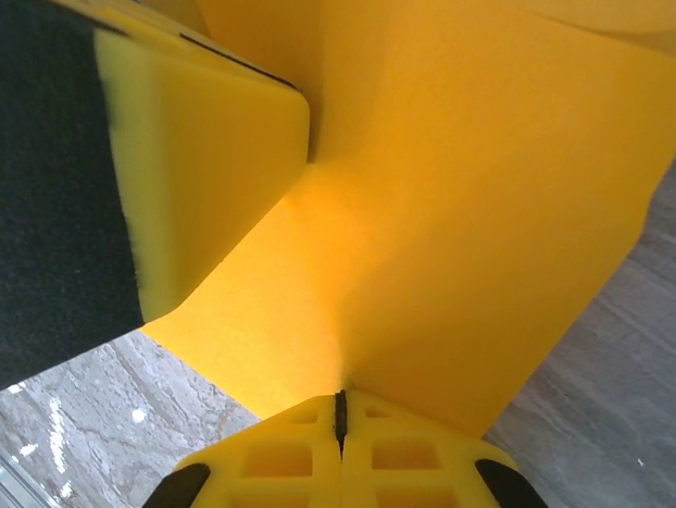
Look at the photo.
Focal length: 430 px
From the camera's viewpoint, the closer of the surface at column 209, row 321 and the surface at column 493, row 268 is the surface at column 493, row 268.
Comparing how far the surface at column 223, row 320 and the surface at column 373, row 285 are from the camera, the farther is the surface at column 223, row 320.
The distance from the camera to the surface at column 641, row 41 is 2.1in.
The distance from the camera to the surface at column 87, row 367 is 5.9in.
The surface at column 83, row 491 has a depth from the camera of 7.4in.
